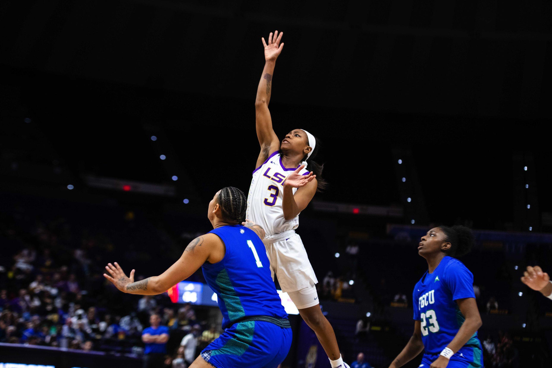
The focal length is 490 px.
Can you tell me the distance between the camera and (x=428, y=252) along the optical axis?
4.25m

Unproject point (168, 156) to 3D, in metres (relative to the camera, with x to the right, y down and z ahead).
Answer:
(-5.16, -1.32, 23.42)

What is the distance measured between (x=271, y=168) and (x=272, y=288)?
142 centimetres

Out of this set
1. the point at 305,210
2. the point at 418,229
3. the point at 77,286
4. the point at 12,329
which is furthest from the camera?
the point at 305,210

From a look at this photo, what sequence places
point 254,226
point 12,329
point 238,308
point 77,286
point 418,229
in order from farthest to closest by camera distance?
point 418,229 > point 77,286 > point 12,329 > point 254,226 > point 238,308

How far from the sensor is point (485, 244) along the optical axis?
1886 centimetres

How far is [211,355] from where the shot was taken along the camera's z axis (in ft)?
9.75

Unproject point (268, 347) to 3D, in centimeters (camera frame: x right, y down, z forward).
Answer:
(-4, 100, 298)

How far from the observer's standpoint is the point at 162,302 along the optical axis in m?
15.8

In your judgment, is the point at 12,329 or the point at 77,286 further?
the point at 77,286

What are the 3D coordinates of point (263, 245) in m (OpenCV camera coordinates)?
(-0.09, 0.42, 3.35)

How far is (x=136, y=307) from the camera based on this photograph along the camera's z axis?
15.2 m

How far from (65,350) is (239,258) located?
7.70 metres

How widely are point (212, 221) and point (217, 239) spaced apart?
1.28ft

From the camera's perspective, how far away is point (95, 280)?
1684 cm

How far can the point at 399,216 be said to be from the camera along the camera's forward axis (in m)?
22.1

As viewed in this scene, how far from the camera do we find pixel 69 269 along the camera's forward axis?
1780cm

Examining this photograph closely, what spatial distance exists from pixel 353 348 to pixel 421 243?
9861mm

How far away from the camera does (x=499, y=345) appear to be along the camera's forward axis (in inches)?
455

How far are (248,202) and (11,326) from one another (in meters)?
9.76

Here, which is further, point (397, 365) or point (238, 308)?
point (397, 365)

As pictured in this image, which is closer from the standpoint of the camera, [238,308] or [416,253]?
[238,308]

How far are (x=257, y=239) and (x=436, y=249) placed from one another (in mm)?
1785
